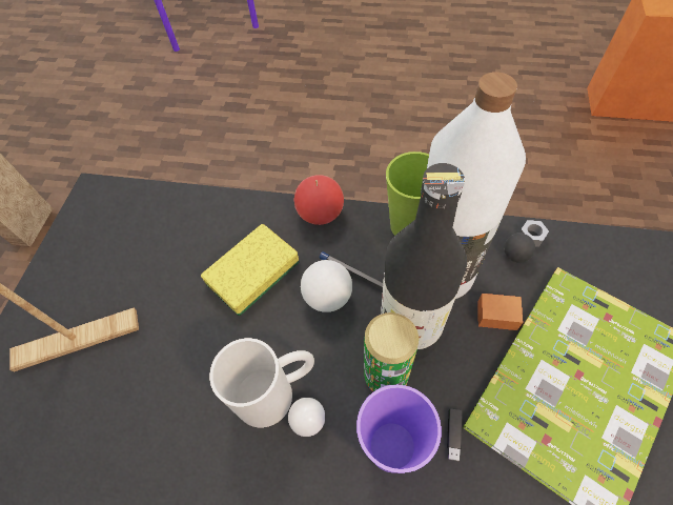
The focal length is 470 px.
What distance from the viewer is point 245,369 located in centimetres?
55.5

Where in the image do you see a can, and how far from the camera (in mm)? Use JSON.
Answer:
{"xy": [389, 350], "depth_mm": 447}

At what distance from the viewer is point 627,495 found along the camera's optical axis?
48.0 centimetres

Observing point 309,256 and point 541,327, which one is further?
point 309,256

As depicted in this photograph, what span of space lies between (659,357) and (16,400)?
78.1 cm

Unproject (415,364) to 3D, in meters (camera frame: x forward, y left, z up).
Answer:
(0.574, -0.098, -0.138)

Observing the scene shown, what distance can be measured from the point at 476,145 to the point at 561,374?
1.021 ft

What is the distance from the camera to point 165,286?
0.649m

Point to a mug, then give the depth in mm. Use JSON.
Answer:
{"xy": [252, 378], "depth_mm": 572}

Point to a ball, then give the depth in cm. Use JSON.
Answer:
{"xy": [326, 285], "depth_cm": 56.6}

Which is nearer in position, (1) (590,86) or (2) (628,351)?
(2) (628,351)

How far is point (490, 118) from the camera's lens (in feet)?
1.260

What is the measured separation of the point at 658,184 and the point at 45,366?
1825mm

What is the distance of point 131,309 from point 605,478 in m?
0.591

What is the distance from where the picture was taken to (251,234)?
0.654 meters

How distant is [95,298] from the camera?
0.645 meters

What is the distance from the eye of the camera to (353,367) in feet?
1.891

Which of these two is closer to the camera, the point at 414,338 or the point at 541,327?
the point at 414,338

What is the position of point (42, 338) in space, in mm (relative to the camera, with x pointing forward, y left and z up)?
(605, 382, -111)

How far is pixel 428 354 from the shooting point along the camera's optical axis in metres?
0.574
